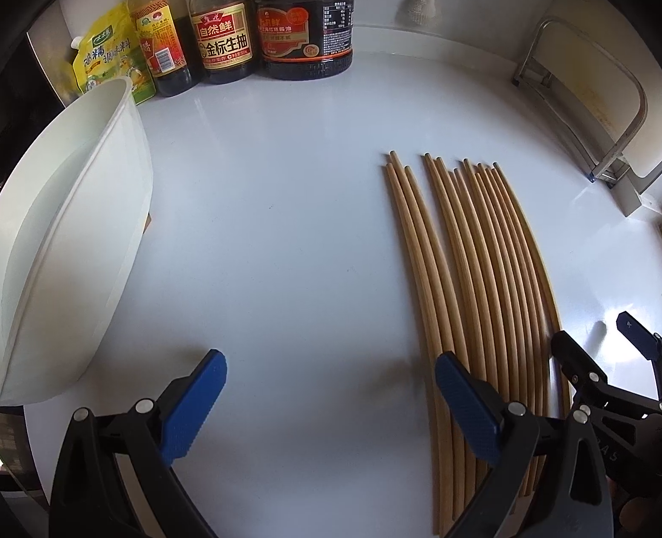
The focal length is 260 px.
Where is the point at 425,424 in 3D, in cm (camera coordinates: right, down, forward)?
(4.7, 7.7, 10.7)

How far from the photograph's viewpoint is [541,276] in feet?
0.450

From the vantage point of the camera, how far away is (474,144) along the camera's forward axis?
7.27 inches

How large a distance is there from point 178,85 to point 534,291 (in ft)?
1.309

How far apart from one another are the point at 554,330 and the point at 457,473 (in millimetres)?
109

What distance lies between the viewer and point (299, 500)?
0.091 metres

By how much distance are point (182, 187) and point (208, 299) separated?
0.302ft

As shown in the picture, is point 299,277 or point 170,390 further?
point 299,277

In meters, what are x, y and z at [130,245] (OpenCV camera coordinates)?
(-0.119, -0.015, 0.121)

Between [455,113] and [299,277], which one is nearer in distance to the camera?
[299,277]

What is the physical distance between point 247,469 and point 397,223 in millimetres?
159

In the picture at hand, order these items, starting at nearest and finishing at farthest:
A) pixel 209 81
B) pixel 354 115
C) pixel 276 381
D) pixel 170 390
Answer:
pixel 170 390 < pixel 276 381 < pixel 354 115 < pixel 209 81

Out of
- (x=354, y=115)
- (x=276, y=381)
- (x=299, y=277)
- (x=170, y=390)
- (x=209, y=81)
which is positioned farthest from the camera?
(x=209, y=81)

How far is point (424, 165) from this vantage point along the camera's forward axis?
0.170 metres

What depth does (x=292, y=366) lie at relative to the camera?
0.118 metres

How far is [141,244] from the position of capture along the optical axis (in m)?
0.144

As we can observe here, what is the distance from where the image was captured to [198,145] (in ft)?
0.591

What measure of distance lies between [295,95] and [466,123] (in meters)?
0.163

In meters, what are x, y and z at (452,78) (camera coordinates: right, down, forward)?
(0.152, -0.243, 0.239)

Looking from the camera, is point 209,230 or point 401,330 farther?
point 209,230

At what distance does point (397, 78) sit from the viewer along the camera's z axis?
225mm

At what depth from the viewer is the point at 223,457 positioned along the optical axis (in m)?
0.098

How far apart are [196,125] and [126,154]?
11.6 centimetres
